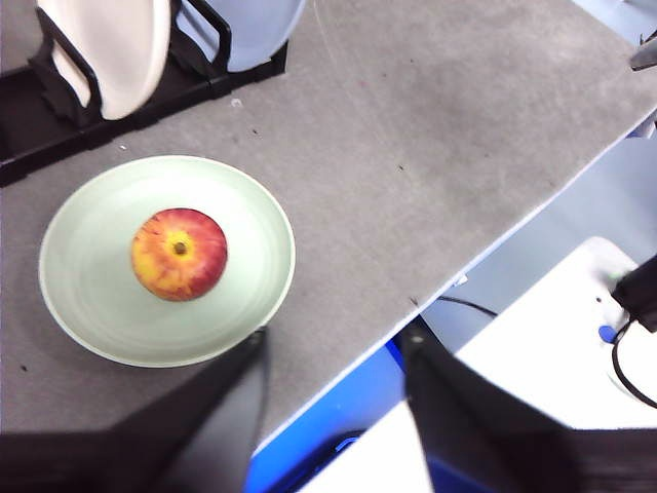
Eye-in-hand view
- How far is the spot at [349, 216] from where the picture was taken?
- 47 centimetres.
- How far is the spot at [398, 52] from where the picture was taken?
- 62 centimetres.
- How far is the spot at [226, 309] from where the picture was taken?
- 39 centimetres.
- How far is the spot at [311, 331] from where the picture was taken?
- 40 centimetres.
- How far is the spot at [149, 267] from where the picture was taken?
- 34 centimetres.
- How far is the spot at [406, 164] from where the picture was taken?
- 52 centimetres.
